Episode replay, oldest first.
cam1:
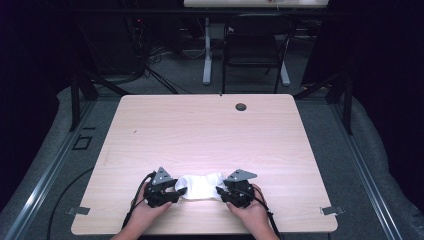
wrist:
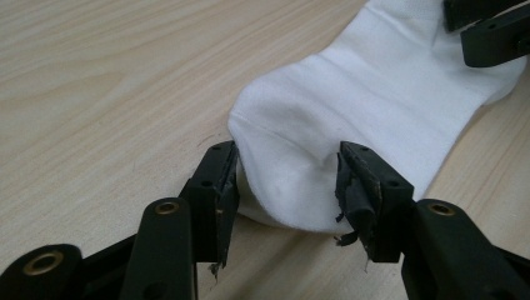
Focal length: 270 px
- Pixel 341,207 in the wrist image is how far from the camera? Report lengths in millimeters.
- 92mm
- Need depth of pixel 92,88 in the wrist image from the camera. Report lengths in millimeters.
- 132mm
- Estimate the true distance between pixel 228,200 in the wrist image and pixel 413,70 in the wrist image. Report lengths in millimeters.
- 131mm
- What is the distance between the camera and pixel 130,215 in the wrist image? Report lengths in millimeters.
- 105mm
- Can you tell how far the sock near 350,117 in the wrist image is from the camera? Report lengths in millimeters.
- 117mm
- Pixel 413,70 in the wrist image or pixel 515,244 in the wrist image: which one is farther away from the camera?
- Pixel 413,70 in the wrist image
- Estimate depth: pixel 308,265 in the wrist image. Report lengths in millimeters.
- 102mm
